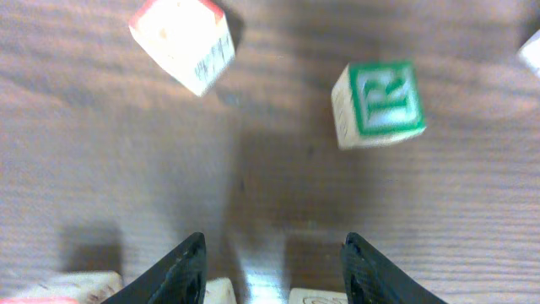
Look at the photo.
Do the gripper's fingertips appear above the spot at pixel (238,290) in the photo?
Yes.
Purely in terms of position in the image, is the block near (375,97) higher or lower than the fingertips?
The block near (375,97) is higher in the image.
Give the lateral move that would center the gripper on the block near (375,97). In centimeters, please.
Looks like 4.2 cm right.
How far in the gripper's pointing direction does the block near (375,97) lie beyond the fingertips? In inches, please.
Still 1.5 in.
